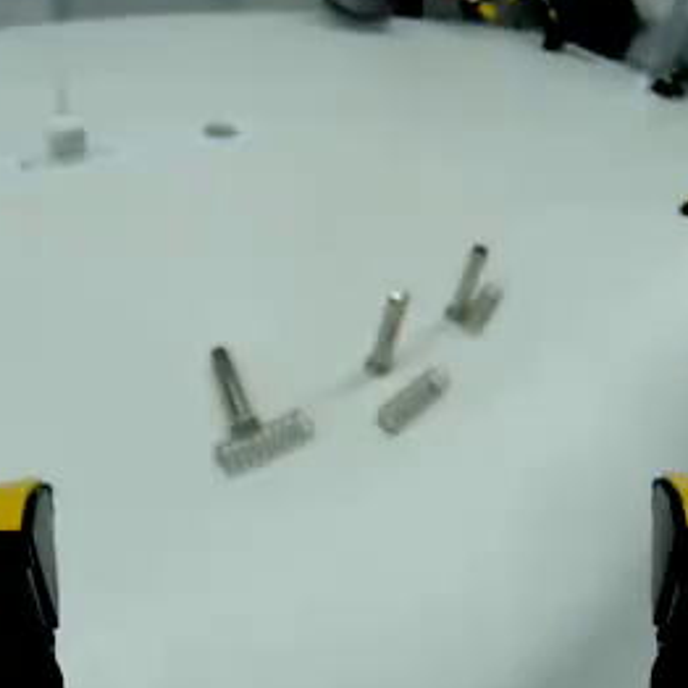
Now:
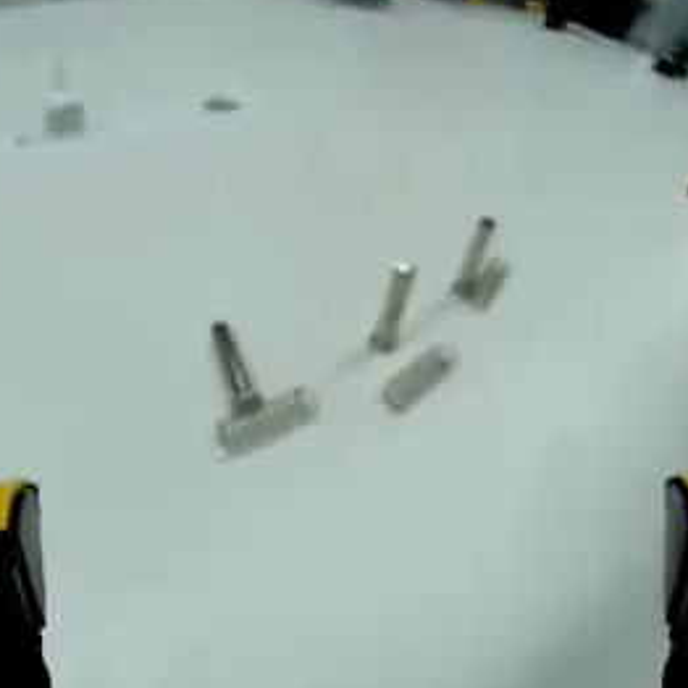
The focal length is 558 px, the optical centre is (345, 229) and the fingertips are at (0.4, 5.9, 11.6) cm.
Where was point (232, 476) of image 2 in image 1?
[231, 495]
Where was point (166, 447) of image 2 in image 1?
[167, 466]
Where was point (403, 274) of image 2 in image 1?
[397, 301]
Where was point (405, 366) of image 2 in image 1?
[400, 389]
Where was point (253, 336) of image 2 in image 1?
[251, 360]
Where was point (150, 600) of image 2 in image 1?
[153, 610]
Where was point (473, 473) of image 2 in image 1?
[467, 491]
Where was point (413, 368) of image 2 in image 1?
[408, 391]
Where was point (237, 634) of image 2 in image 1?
[236, 644]
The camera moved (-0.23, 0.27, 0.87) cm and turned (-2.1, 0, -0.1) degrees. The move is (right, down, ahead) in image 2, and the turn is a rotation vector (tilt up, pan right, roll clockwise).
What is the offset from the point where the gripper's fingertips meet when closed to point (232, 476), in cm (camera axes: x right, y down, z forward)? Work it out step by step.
Same point in image 1: (231, 495)
Lens distortion: too large to triangulate
Estimated depth ≈ 23.3 cm
Right of the camera ≈ -5.1 cm
Down from the camera ≈ 11.3 cm
From the fingertips = (right, down, depth) − fingertips = (-5.1, 11.3, 23.3) − (0.4, 5.9, 11.6) = (-5.5, 5.4, 11.7) cm
Would closing now pinch that exact spot? no
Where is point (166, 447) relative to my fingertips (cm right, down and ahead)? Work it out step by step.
Same point in image 1: (167, 466)
Lens distortion: too large to triangulate
Estimated depth ≈ 23.8 cm
Right of the camera ≈ -8.4 cm
Down from the camera ≈ 10.2 cm
From the fingertips = (right, down, depth) − fingertips = (-8.4, 10.2, 23.8) − (0.4, 5.9, 11.6) = (-8.8, 4.3, 12.2) cm
Would closing now pinch that exact spot? no
